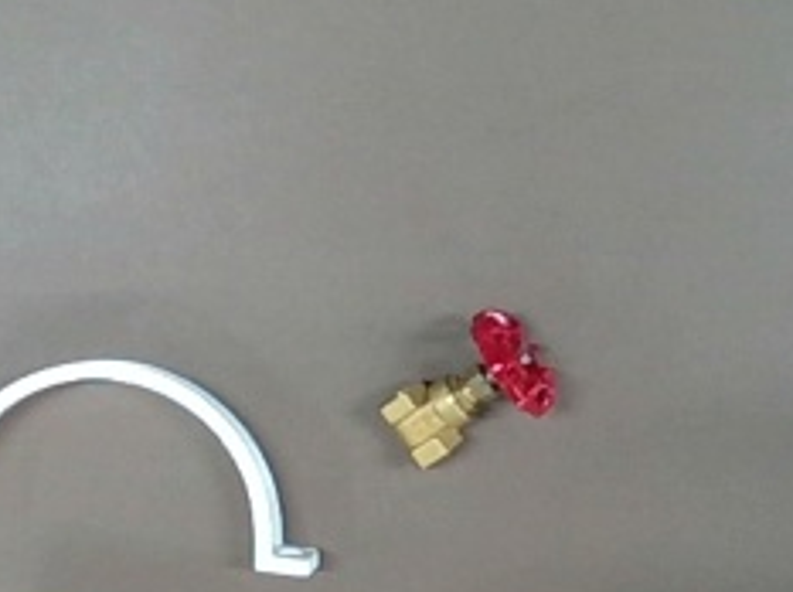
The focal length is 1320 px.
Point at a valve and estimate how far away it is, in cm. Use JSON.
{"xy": [437, 409], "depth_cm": 58.7}
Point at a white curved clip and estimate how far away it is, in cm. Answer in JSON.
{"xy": [277, 556], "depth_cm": 60.2}
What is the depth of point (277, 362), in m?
0.613
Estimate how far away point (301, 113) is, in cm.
59.7
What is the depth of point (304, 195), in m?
0.602
